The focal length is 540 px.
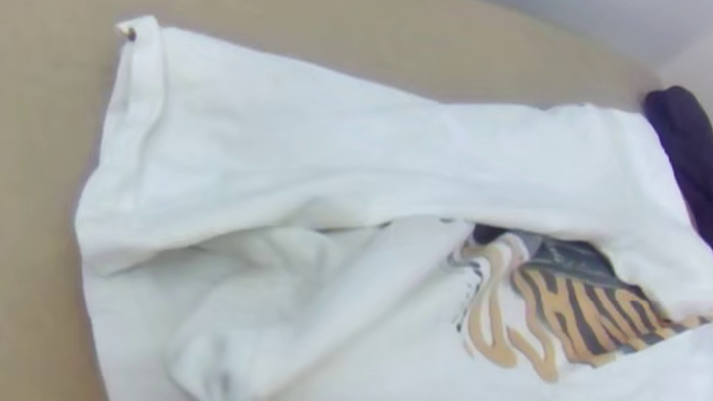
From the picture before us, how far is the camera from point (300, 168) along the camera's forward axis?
11.53 inches

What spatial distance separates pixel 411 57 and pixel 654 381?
31.1 cm

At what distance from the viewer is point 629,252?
0.458 m

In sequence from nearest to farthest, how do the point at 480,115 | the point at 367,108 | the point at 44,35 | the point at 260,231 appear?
the point at 260,231, the point at 44,35, the point at 367,108, the point at 480,115

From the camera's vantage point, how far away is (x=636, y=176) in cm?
49.3

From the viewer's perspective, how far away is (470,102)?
0.464 metres

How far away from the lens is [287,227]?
0.823ft

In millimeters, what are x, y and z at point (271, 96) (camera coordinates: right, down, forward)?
(-48, -62, 315)

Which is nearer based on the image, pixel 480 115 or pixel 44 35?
pixel 44 35

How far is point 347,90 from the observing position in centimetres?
35.3

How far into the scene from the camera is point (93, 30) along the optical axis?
304 millimetres

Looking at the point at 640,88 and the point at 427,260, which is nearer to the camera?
the point at 427,260

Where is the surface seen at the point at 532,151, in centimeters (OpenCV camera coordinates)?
(14.3, -4.2, 42.1)

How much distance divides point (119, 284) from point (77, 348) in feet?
0.121

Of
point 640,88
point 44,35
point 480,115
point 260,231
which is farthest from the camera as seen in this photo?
point 640,88

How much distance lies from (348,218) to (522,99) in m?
0.320

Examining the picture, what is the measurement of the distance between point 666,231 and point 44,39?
0.554 meters

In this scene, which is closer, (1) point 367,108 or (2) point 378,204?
(2) point 378,204

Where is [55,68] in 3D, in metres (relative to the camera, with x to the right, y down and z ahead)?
(-0.172, -0.085, 0.279)

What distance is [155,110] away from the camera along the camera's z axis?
0.877ft

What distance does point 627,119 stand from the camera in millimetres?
529

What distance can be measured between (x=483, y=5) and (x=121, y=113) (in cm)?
44.9

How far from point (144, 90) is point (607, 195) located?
0.389 m
